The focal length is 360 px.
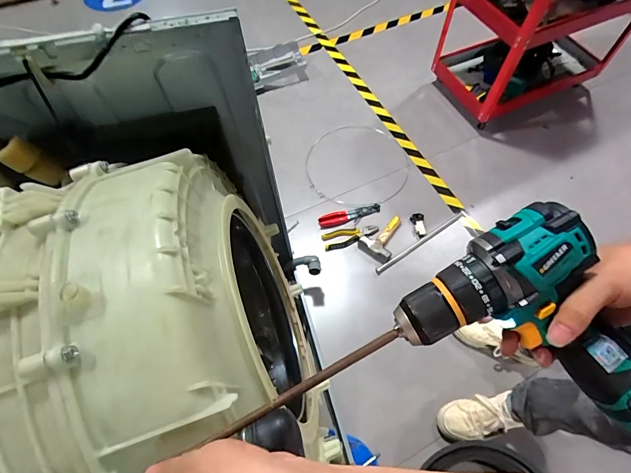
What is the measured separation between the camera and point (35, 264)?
360mm

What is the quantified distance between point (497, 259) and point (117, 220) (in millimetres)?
344

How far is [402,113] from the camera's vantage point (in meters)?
1.47

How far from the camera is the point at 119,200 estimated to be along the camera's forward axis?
0.39 metres

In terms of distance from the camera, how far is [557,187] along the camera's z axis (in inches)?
50.11

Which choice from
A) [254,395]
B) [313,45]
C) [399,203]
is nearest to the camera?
[254,395]

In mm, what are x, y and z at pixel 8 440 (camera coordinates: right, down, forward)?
(-249, 167, 322)

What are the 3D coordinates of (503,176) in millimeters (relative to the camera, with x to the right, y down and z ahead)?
(716, -226, 1313)

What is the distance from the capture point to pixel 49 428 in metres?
0.32

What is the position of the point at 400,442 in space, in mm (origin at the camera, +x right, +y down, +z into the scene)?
(226, 534, 923)

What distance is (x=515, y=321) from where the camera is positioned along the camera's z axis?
26.9 cm

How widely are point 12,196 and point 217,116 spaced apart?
0.900 feet

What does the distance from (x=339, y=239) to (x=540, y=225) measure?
0.95m

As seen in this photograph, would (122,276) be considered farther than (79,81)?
No

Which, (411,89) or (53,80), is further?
(411,89)

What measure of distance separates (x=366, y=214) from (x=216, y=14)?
2.806 ft

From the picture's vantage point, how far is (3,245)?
1.297ft

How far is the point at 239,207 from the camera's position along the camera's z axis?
575 millimetres

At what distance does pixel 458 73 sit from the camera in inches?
57.35

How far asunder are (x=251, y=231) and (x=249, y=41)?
1413 millimetres

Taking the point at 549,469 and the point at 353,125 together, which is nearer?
the point at 549,469

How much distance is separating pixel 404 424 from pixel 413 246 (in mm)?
521

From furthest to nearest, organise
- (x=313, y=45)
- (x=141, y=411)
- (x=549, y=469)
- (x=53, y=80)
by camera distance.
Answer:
(x=313, y=45) > (x=549, y=469) > (x=53, y=80) > (x=141, y=411)
